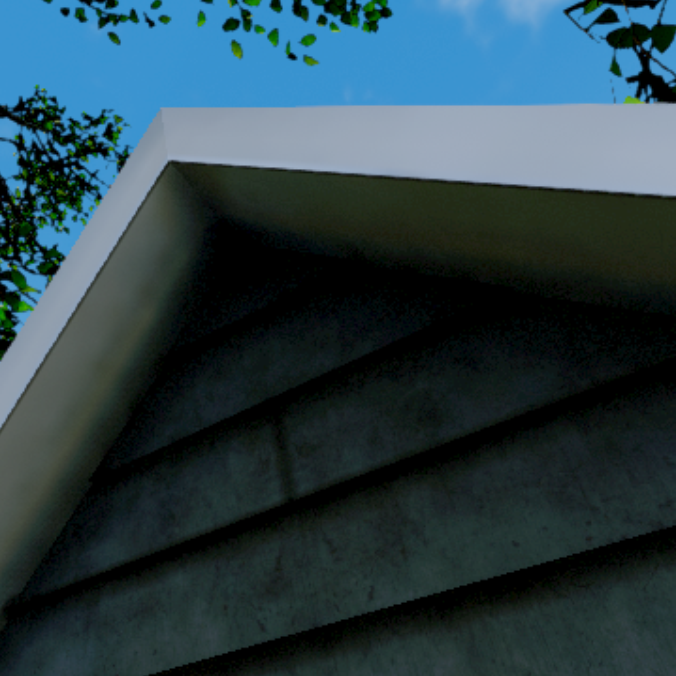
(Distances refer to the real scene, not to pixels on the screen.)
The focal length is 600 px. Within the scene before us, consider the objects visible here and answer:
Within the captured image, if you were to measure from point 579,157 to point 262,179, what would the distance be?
599 mm

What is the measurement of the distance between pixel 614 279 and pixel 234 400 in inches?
30.6

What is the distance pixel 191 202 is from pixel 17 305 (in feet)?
9.97

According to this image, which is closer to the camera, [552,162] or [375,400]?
[552,162]

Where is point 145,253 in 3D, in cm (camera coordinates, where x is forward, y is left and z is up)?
(140, 45, 19)

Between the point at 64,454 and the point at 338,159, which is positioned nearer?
the point at 338,159

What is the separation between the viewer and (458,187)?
1.03 m

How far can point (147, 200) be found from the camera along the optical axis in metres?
1.37

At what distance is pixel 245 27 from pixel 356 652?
20.2ft

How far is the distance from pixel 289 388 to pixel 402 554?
44 centimetres

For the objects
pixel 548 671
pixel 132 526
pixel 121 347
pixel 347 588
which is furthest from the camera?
pixel 121 347

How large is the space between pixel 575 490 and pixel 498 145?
21.8 inches

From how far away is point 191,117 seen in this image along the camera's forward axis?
1.43m

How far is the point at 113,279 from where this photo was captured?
135 centimetres

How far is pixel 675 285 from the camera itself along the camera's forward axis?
3.33 feet

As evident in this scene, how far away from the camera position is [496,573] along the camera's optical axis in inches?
38.3

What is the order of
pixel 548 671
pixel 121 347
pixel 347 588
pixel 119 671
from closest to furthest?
pixel 548 671 < pixel 347 588 < pixel 119 671 < pixel 121 347

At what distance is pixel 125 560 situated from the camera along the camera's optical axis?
1265mm

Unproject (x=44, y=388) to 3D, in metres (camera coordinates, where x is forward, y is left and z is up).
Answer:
(1.27, 0.66, -0.11)

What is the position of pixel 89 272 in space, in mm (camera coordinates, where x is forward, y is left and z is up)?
(1328, 562, 146)

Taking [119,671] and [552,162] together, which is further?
[119,671]

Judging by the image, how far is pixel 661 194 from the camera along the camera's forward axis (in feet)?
2.85

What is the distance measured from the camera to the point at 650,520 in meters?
0.94
